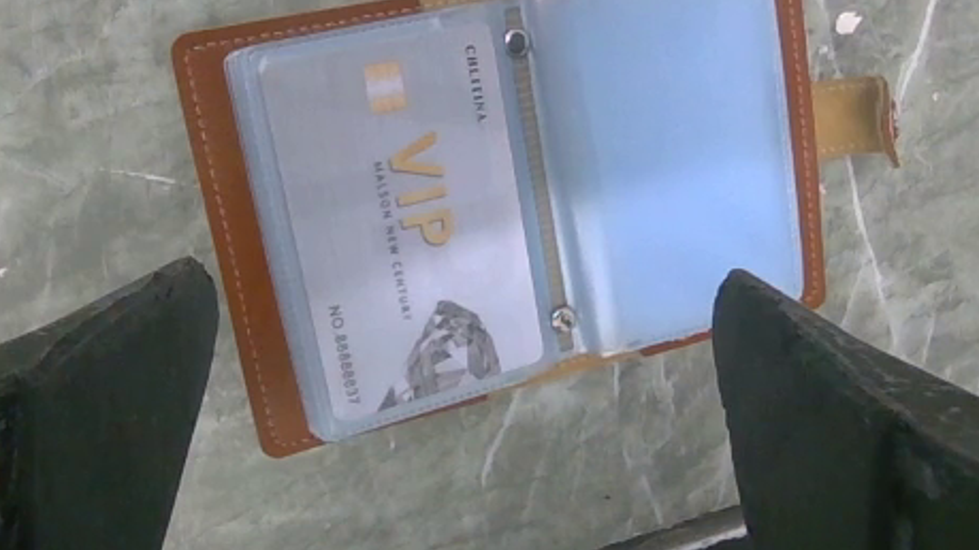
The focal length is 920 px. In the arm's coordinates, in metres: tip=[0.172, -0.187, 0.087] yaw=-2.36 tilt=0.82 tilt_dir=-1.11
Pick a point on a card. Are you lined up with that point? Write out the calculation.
Card: pixel (397, 167)
Where the gripper would land if lowered straight down: (380, 213)
Offset right in the picture ≈ 0.005 m
Offset up in the picture ≈ 0.011 m
Picture right, in the arm's axes = (cos(yaw), sin(yaw)) = (cos(-2.36), sin(-2.36)) = (-0.710, -0.704)
Picture up, in the arm's axes = (-sin(yaw), cos(yaw)) = (0.704, -0.710)
Move = offset right × picture right + offset up × picture up = 0.005 × (-0.710, -0.704) + 0.011 × (0.704, -0.710) = (0.004, -0.011) m
Target = tip + move = (0.172, -0.187) + (0.004, -0.011) = (0.176, -0.198) m
Distance to move = √(0.004² + (-0.011)²) = 0.012 m
Lined up (within 0.02 m)? 0.012 < 0.02, so yes
